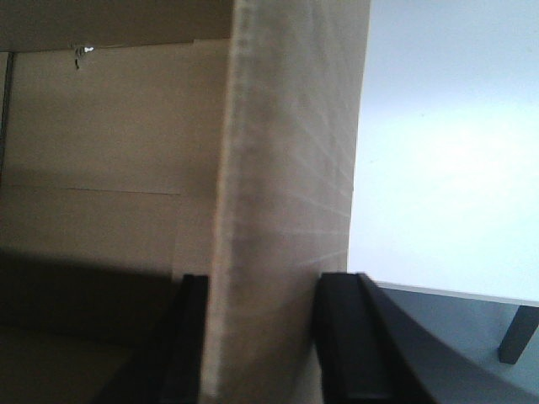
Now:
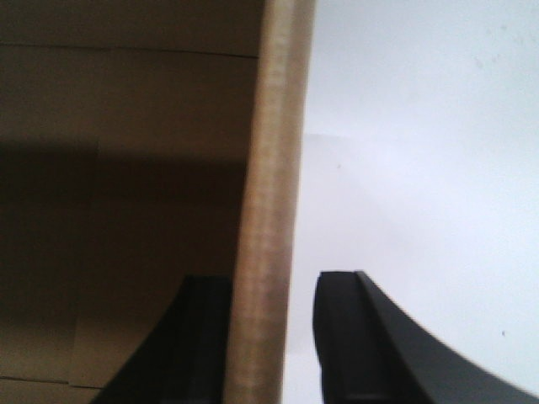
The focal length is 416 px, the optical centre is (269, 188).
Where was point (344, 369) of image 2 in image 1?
on the gripper
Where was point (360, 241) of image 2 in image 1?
[432, 163]
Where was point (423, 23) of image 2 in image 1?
[476, 26]
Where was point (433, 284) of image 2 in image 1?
[492, 190]
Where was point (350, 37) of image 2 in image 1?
[421, 39]
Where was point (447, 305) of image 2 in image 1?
[505, 204]
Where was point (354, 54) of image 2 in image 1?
[424, 49]
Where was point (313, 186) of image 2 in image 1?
[395, 130]
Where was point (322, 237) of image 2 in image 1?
[402, 163]
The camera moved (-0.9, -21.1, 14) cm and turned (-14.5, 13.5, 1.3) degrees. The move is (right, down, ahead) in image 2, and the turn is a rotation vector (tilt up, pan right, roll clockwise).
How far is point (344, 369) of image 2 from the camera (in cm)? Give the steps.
Match in image 1: it moves with the camera, so can't triangulate
Depth by eye ≈ 7.6 cm
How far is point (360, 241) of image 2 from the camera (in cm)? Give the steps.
Match in image 1: (432, 163)
Lens distortion: small
Corrected for the turn = (432, 163) rotated by (14.5, -13.5, -1.3) degrees = (329, 55)
Parallax in y = 55 - 241 = -186 px
Pixels from centre = 55 - 188 = -133 px
Depth = (focal length · move down - pixels from centre · move ahead) / parallax = (416 · (-21.1) - (-133) · 14) / (-186) = (-8777.6 - (-1862)) / (-186) = -6915.6 / (-186) = 37.2 cm
